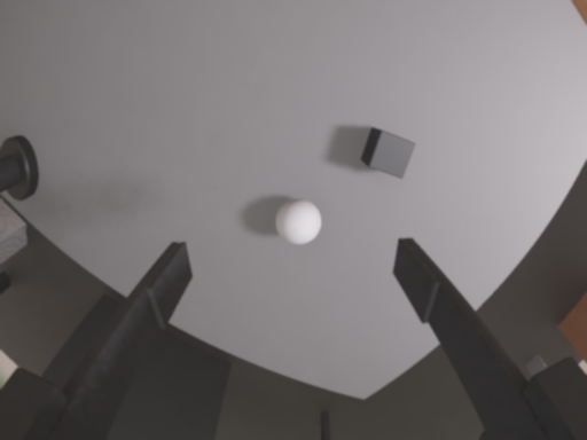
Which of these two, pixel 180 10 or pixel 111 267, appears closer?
pixel 180 10

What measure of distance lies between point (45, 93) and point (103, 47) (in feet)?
0.35

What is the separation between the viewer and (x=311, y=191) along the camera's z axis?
24.6 cm

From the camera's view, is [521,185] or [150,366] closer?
[521,185]

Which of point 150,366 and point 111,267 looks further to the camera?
point 150,366

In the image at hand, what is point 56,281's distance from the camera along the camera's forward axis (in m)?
1.21

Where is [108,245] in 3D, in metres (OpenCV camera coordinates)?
(-0.226, 0.032, 0.277)

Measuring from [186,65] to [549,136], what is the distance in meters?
0.40

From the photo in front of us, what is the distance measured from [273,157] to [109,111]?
0.18 meters

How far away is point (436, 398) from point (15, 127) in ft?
8.32

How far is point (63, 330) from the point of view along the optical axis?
1419mm

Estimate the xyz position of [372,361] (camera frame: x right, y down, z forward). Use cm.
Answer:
(11.4, 20.5, 34.5)

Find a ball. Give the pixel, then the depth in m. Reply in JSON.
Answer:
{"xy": [298, 221], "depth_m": 0.216}

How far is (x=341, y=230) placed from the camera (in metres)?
0.26

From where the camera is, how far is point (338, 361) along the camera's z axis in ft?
1.13

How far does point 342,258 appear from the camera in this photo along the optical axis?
10.76 inches

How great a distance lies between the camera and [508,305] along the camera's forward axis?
119.7cm

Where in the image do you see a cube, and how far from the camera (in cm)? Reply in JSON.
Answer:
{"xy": [386, 152], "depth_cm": 19.8}

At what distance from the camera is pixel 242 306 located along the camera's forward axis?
30.3 centimetres
